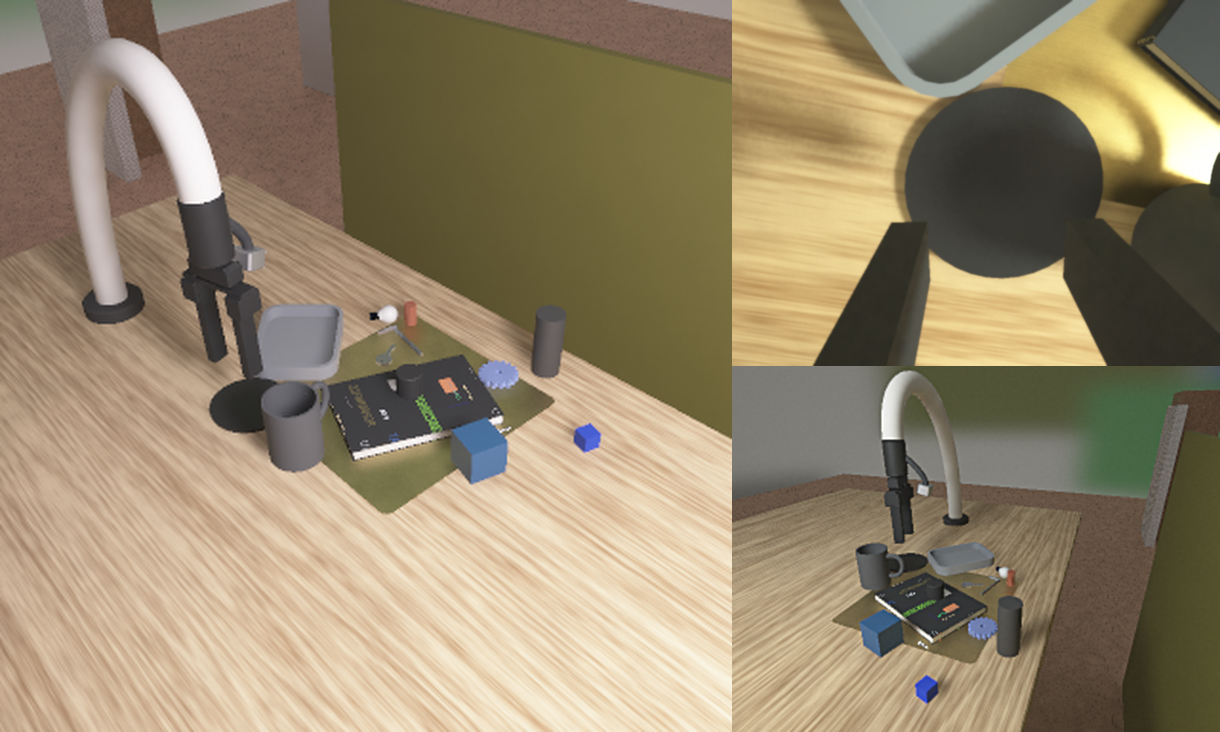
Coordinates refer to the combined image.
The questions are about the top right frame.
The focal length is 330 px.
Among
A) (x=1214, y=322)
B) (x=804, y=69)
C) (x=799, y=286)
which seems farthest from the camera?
(x=799, y=286)

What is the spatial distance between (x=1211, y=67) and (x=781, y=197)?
22.1cm

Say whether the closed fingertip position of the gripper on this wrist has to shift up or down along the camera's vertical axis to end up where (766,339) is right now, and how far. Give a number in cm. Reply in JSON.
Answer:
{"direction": "down", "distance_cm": 6.9}

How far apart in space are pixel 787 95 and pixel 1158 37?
0.18 metres

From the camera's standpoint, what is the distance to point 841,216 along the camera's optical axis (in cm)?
18.0

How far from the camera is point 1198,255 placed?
0.14 metres

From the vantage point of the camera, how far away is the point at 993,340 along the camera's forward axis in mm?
205

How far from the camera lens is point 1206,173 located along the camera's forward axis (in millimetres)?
181

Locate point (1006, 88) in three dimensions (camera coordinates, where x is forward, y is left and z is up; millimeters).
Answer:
(161, -15, 46)

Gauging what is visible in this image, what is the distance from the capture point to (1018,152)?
170 millimetres

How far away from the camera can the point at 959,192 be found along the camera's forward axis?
0.17 metres

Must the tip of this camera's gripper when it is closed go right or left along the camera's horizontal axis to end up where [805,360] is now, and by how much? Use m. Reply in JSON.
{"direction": "left", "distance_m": 0.112}

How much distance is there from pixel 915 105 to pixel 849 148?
0.134 feet

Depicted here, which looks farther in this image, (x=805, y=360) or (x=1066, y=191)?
(x=805, y=360)

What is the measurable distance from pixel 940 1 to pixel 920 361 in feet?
0.66

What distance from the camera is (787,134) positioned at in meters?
0.17

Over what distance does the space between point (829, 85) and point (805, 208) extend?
0.07 metres

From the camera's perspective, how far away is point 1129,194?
0.18 meters

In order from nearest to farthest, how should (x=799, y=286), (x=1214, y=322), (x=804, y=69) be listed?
(x=1214, y=322) < (x=804, y=69) < (x=799, y=286)

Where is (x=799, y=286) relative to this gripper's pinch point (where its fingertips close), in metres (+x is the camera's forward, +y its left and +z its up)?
(0.072, 0.109, -0.035)

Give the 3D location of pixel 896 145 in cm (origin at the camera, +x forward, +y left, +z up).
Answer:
(17.1, 4.1, 1.9)

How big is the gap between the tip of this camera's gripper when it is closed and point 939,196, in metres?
0.06

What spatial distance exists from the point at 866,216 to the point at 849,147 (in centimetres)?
3.8

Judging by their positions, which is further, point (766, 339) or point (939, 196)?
point (766, 339)

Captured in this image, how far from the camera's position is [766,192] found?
0.574 ft

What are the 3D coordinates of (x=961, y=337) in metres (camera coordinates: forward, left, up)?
(0.204, 0.009, -0.095)
